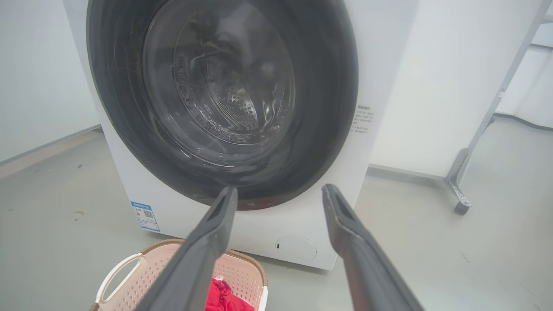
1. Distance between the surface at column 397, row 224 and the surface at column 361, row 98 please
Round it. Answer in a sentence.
My estimate is 58 centimetres.
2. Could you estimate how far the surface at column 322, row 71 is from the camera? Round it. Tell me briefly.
Roughly 28 centimetres.
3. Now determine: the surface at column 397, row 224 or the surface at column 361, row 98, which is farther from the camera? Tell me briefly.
Farther: the surface at column 397, row 224
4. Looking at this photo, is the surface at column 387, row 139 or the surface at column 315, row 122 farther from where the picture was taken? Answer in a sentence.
The surface at column 387, row 139 is farther.
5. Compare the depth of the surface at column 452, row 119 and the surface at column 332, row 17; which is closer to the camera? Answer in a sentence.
The closer one is the surface at column 332, row 17.
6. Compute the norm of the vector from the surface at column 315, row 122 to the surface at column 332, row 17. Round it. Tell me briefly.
Roughly 13 centimetres in a straight line.
